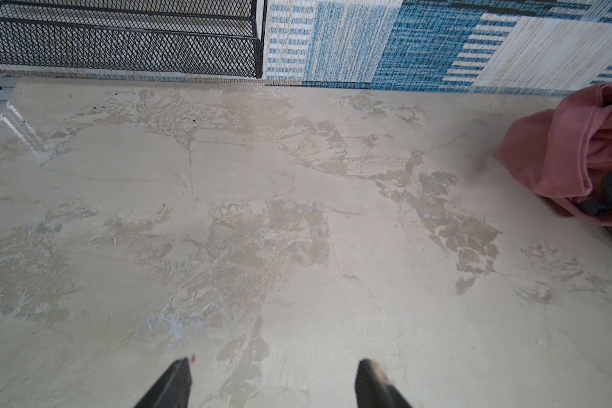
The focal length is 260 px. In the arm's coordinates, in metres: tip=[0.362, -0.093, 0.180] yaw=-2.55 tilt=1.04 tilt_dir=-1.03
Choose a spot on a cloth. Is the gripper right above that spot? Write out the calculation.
Cloth: at (564, 146)
Where the gripper would land: (253, 393)
Offset right in the picture ≈ 0.367 m
Offset up in the picture ≈ 0.236 m
Picture right, in the arm's axes = (cos(yaw), sin(yaw)) = (cos(-2.55), sin(-2.55)) = (-0.830, -0.558)
Picture up, in the arm's axes = (-sin(yaw), cos(yaw)) = (0.558, -0.830)
Move = offset right * picture right + offset up * picture up = 0.367 * (-0.830, -0.558) + 0.236 * (0.558, -0.830) = (-0.173, -0.401) m
Goal = tip + move = (0.362, -0.093) + (-0.173, -0.401) = (0.189, -0.494) m
Distance to move = sqrt((-0.173)^2 + (-0.401)^2) = 0.437 m
Lined up (within 0.02 m)? 0.437 >= 0.02, so no
